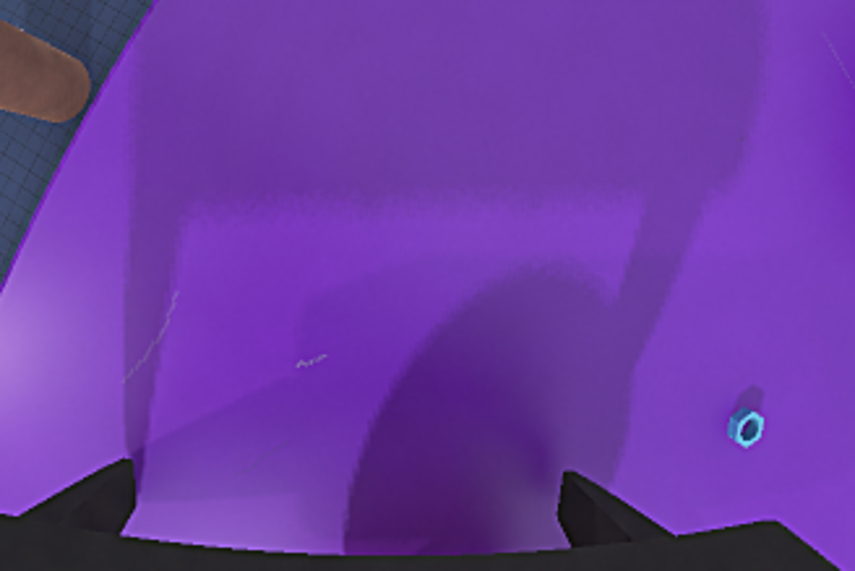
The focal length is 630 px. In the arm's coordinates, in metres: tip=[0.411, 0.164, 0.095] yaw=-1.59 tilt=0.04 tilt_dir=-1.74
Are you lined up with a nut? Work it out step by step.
Nut: pixel (752, 428)
Going straight down, the gripper lands at: (346, 491)
Gap right in the image ≈ 0.118 m
Gap up in the image ≈ 0.011 m
Image right, in the arm's axes = (cos(yaw), sin(yaw)) = (cos(-1.59), sin(-1.59)) = (-0.019, -1.000)
Image up, in the arm's axes = (-sin(yaw), cos(yaw)) = (1.000, -0.019)
Move = gap right × image right + gap up × image up = 0.118 × (-0.019, -1.000) + 0.011 × (1.000, -0.019) = (0.009, -0.118) m
Goal = tip + move = (0.411, 0.164) + (0.009, -0.118) = (0.420, 0.046) m
Distance to move = √(0.009² + (-0.118)²) = 0.118 m
Lined up (within 0.02 m)? 0.118 ≥ 0.02, so no
